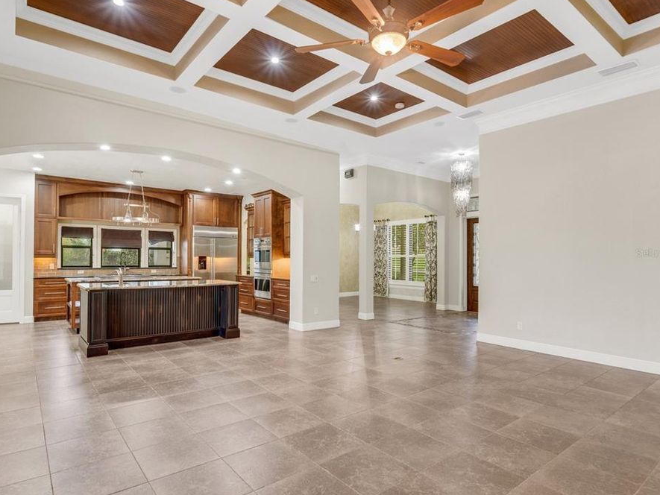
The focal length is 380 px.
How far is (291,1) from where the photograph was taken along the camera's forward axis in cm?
366

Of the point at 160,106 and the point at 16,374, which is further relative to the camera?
the point at 160,106

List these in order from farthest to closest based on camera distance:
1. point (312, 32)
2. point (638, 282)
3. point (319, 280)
1. point (319, 280)
2. point (638, 282)
3. point (312, 32)

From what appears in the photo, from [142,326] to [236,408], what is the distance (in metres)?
3.17

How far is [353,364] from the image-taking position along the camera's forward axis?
4.90m

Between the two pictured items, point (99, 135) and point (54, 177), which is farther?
point (54, 177)

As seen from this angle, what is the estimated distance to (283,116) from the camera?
5.89 m

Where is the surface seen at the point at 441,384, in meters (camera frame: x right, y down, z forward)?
(1.21, 1.50, 4.19)

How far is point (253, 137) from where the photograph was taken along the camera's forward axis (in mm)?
6396

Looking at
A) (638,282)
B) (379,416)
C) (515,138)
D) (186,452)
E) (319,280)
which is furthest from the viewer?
(319,280)

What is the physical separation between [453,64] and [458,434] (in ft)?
10.7

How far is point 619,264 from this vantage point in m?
4.94

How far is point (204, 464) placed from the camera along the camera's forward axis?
2510 mm

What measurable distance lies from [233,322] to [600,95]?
636cm

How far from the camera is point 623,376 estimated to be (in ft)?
14.9

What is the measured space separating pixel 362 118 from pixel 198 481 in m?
5.88

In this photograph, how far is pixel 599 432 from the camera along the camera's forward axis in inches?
122

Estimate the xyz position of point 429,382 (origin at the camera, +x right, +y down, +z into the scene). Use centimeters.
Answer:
(111, 150, 426)

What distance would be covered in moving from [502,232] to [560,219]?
85cm

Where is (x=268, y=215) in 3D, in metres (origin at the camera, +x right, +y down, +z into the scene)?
(-1.43, -0.74, 8.76)

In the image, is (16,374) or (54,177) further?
(54,177)

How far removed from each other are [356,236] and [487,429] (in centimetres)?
1105

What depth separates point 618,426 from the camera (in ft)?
10.5
